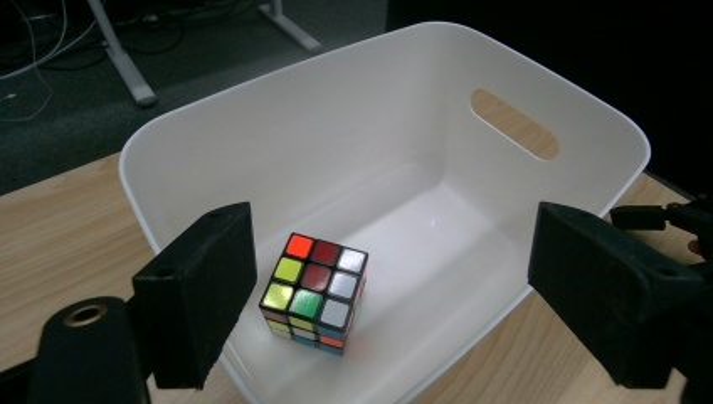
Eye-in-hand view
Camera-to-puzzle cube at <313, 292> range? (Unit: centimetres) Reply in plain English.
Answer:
22.8 centimetres.
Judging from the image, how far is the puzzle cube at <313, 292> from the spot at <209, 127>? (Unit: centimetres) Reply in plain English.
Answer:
About 11.7 centimetres apart.
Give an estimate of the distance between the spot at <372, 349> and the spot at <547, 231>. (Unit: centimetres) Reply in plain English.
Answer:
Around 20.5 centimetres.
